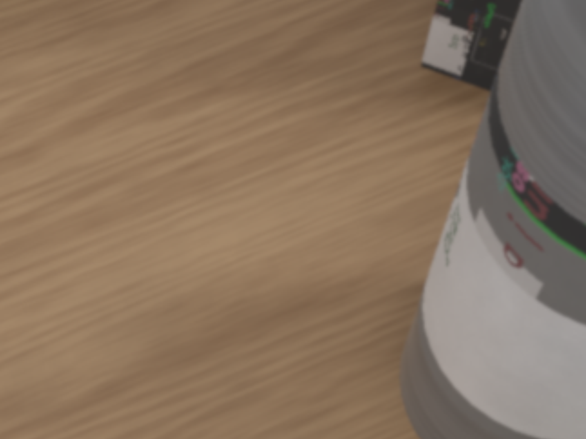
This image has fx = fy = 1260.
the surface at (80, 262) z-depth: 42 centimeters
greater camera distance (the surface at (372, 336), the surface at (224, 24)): the surface at (224, 24)
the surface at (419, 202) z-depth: 44 centimeters
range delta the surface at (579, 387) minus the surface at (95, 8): -16 centimeters
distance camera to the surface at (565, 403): 33 centimeters
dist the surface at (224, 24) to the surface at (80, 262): 11 centimeters
